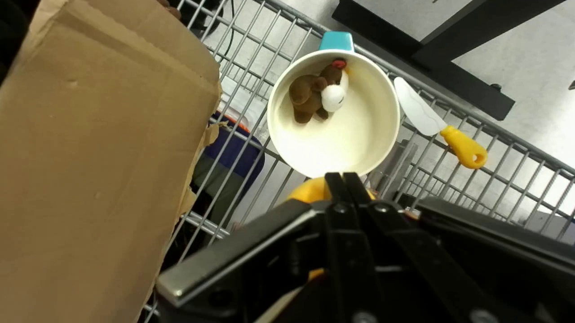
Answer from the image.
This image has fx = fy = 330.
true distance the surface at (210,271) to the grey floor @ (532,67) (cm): 133.4
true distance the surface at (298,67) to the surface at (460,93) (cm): 86.6
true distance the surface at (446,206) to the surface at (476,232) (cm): 1.8
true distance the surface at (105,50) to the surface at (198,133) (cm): 15.8
